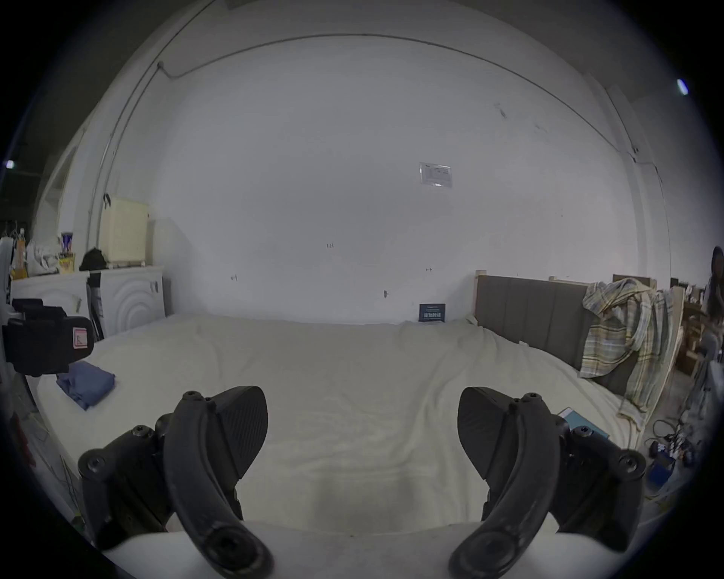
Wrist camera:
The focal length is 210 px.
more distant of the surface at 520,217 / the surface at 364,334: the surface at 520,217
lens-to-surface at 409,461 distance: 29.6 centimetres
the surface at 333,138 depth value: 119.1 centimetres
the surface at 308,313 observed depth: 128.8 centimetres
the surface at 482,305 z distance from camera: 114.2 centimetres
